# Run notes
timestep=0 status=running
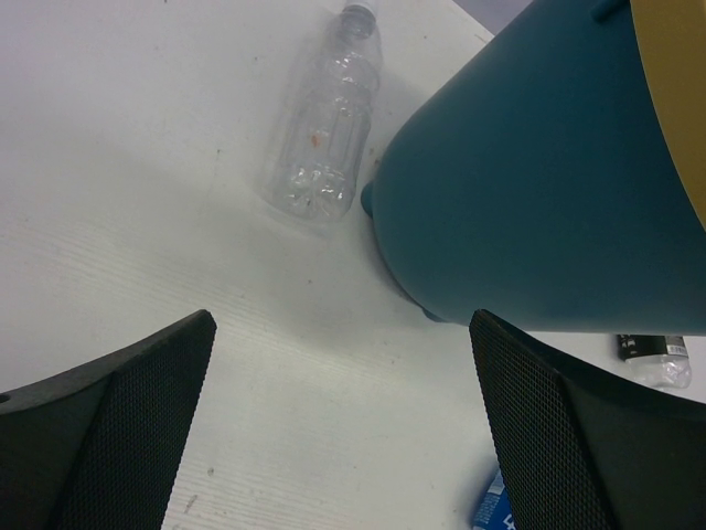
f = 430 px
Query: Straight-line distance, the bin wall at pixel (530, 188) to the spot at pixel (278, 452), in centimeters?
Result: Approx. 25.0 centimetres
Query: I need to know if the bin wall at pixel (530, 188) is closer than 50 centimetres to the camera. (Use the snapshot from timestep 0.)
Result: Yes
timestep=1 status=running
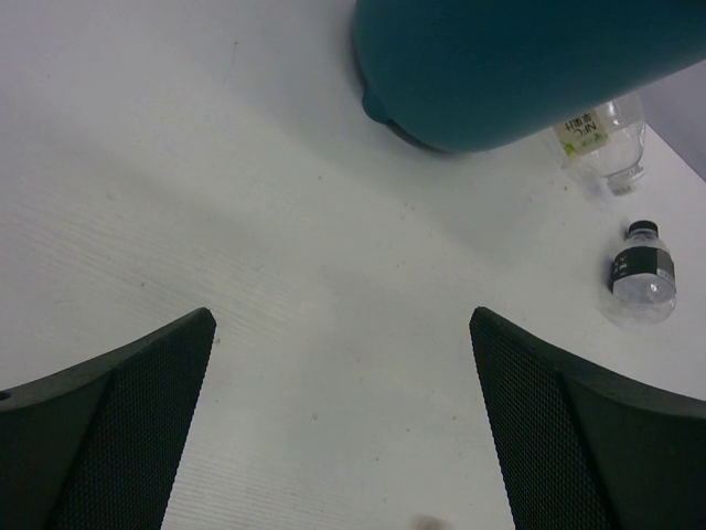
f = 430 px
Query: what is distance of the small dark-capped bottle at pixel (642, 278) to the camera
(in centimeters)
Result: Approx. 48.2 centimetres
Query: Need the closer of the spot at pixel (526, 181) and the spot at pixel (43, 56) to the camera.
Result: The spot at pixel (43, 56)
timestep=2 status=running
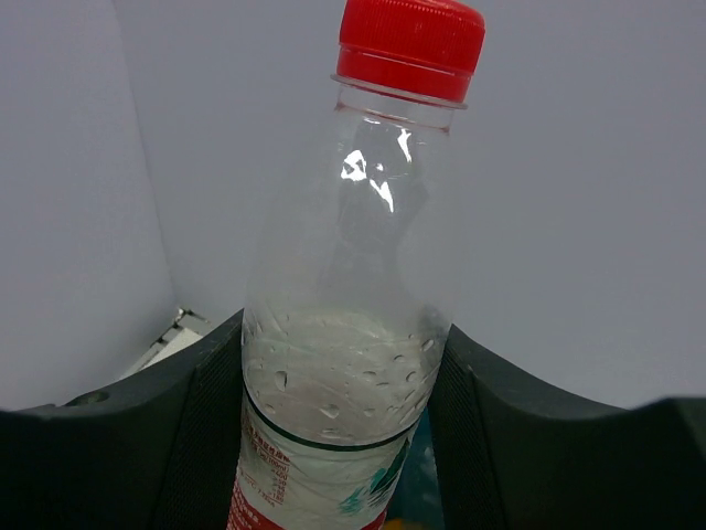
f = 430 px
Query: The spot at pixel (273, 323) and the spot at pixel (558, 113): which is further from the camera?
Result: The spot at pixel (558, 113)
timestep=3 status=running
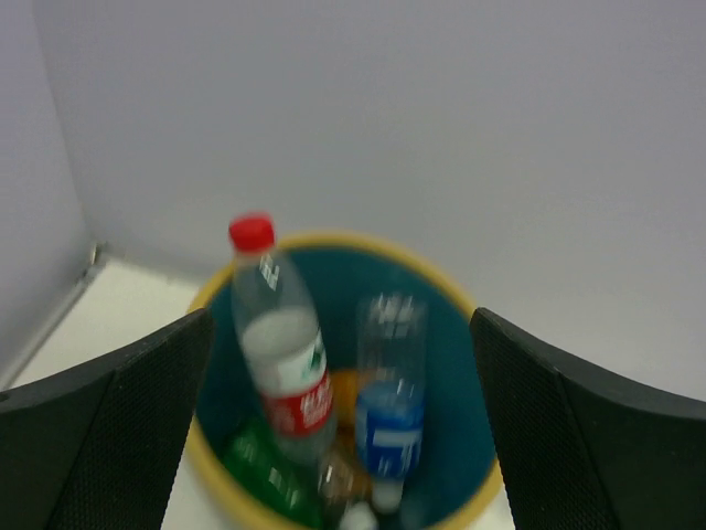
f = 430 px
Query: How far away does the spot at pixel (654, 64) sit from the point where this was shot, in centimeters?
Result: Approx. 36.8 centimetres
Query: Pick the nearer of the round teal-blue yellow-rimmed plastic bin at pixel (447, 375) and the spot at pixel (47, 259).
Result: The round teal-blue yellow-rimmed plastic bin at pixel (447, 375)
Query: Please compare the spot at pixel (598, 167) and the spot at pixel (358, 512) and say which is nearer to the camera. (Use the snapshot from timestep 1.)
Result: The spot at pixel (358, 512)
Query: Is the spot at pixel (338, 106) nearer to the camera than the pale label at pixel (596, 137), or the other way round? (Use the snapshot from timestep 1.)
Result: The spot at pixel (338, 106)
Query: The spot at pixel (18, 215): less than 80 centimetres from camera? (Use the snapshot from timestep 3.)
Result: Yes
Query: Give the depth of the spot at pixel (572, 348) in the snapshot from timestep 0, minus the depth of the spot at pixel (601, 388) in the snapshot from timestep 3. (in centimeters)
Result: 40.8 centimetres
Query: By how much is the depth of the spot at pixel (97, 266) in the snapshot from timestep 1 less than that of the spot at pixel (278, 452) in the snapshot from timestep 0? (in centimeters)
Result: 4.8 centimetres
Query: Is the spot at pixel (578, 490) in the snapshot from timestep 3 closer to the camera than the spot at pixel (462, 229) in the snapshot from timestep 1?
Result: Yes
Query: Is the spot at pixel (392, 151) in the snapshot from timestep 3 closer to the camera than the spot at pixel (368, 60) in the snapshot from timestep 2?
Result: No
